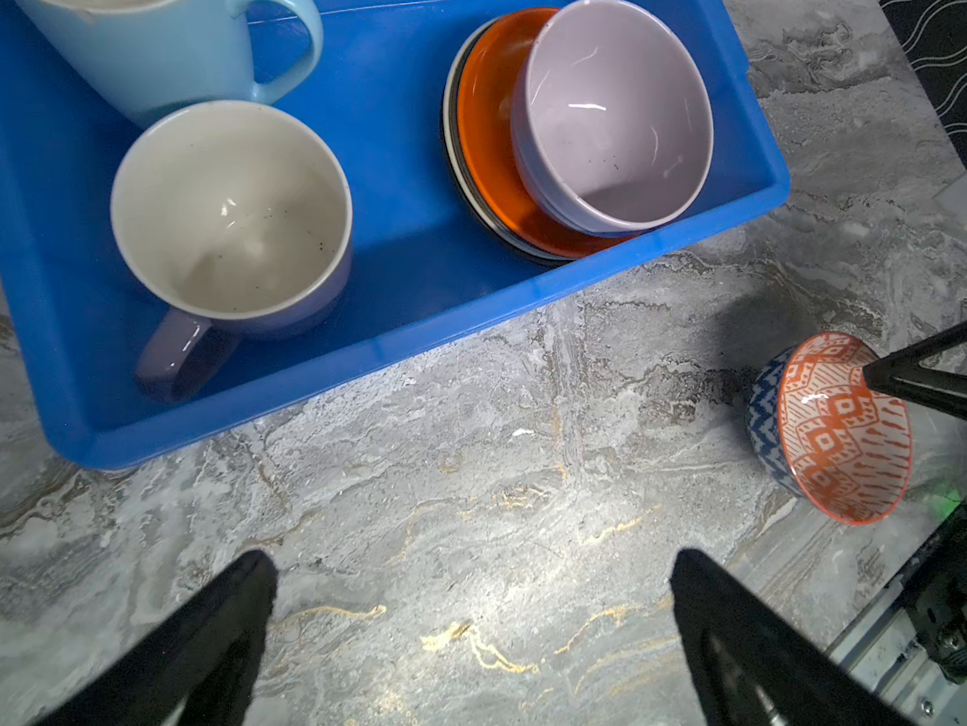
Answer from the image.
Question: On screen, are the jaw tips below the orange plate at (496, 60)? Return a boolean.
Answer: true

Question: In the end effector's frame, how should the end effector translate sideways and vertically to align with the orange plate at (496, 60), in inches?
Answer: 0.6 in right, 4.4 in up

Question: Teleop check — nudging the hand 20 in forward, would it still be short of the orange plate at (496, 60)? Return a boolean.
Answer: false

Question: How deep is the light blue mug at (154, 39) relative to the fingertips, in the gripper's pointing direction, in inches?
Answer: 5.3 in

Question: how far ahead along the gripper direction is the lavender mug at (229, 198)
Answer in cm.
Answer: 16.5 cm

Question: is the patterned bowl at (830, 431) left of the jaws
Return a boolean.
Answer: false

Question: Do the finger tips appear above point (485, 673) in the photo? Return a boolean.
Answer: true

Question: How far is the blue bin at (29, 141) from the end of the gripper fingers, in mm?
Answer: 217 mm

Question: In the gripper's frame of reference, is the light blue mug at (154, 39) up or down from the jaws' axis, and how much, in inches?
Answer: 4.4 in up

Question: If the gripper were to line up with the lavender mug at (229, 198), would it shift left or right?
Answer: left

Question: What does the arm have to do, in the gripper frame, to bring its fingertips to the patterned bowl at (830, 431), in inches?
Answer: 10.4 in right, 4.4 in down, 7.2 in forward

